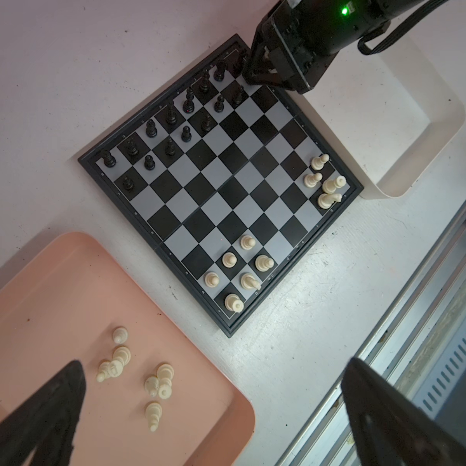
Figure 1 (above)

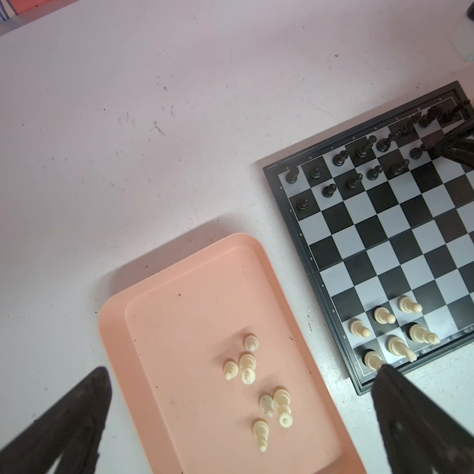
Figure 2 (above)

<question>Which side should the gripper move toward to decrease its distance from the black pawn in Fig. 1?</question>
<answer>Left</answer>
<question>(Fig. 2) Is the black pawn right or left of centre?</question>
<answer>Right</answer>
